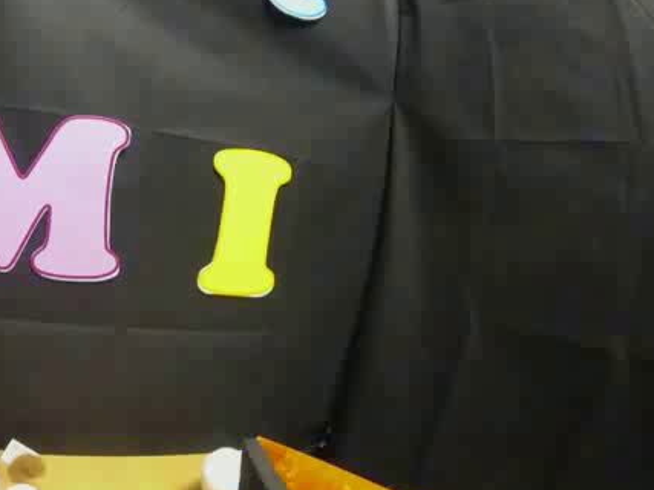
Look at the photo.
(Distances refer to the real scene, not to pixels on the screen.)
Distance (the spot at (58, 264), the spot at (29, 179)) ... 17.1 cm
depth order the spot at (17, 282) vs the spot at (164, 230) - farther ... The spot at (164, 230)
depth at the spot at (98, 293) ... 77.8 cm
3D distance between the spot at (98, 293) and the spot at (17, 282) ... 14.1 cm
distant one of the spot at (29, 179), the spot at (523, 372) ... The spot at (523, 372)
